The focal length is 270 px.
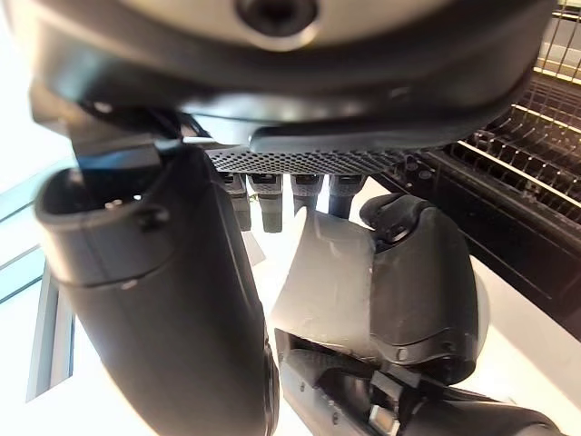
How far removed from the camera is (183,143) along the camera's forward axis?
2.28 inches

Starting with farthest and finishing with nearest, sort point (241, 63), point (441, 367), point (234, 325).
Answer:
point (441, 367)
point (234, 325)
point (241, 63)

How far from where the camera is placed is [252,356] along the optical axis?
0.073 m

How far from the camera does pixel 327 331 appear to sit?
137 mm

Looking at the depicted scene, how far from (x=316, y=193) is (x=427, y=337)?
0.267 feet

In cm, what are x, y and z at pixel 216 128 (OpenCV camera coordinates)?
(-1.4, -1.9, 5.2)

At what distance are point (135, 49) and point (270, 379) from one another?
86 millimetres

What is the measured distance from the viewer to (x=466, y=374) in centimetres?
11.4

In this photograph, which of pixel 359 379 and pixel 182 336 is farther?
pixel 359 379

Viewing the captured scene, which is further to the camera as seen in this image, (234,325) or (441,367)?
(441,367)

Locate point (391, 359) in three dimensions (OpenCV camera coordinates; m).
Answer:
(0.046, 0.058, 0.122)

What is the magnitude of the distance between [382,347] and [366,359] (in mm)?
19

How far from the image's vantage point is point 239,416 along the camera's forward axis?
0.075 meters

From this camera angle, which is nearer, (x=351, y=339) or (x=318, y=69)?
(x=318, y=69)

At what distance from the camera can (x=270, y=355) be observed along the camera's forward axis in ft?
0.284

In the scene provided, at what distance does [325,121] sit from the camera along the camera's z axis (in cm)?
4.8

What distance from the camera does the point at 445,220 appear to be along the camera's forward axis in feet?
0.466

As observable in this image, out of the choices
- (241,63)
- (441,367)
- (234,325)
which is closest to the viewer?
(241,63)

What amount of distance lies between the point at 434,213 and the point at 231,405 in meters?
0.130

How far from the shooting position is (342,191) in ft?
0.439

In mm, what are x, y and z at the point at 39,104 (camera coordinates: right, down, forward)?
(-43, -22, 47)

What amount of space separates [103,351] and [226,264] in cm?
3.0
